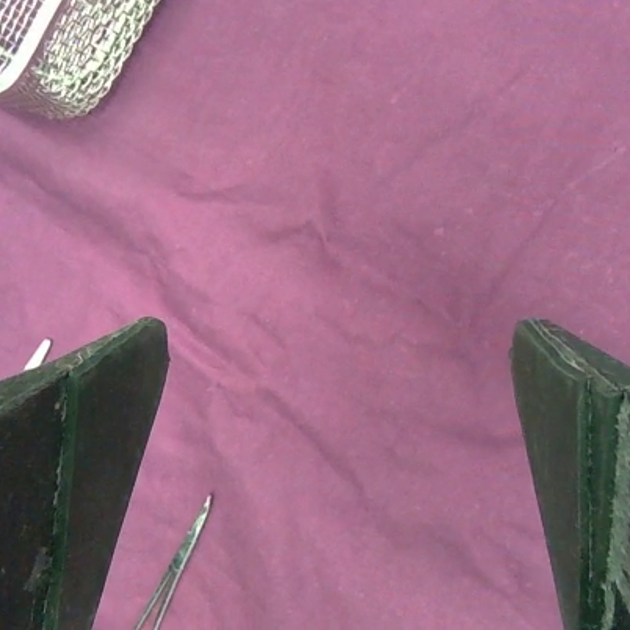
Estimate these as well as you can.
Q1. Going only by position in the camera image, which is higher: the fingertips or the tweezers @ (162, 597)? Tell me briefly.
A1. In the camera image, the fingertips appear higher than the tweezers @ (162, 597).

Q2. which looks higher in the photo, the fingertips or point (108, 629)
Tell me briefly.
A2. In the photo, the fingertips appear higher than point (108, 629).

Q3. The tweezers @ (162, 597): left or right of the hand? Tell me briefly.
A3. Left.

